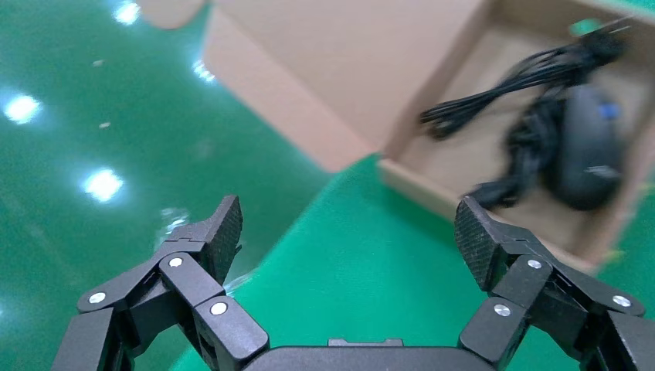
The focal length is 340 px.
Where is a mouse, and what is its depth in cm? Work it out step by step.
Location: (583, 173)
Endpoints: (572, 207), (606, 96)
Apparent size = √((606 - 572)² + (207 - 96)²) = 116 px
Actual size ≈ 9.2 cm
Distance = focal length · actual size / apparent size = 340 · 9.2 / 116 = 27.0 cm
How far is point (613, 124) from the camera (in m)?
0.26
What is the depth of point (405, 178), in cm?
29.3
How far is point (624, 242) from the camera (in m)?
0.27
